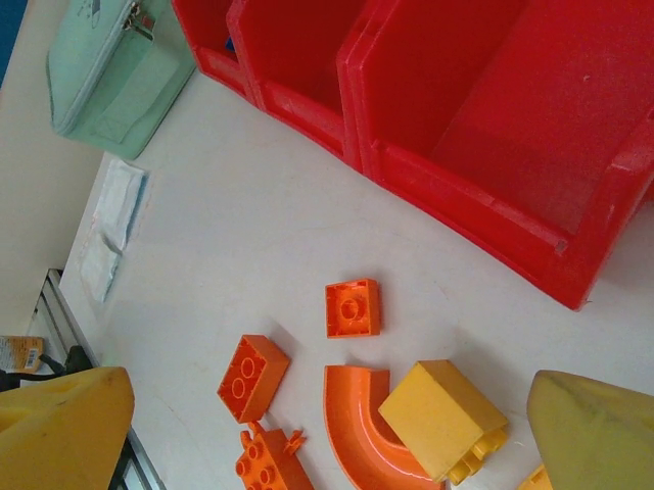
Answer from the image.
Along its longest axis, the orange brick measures 2.2 in.
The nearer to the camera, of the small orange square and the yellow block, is the yellow block.
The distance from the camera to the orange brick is 10.3 in.
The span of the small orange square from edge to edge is 1.3 in.
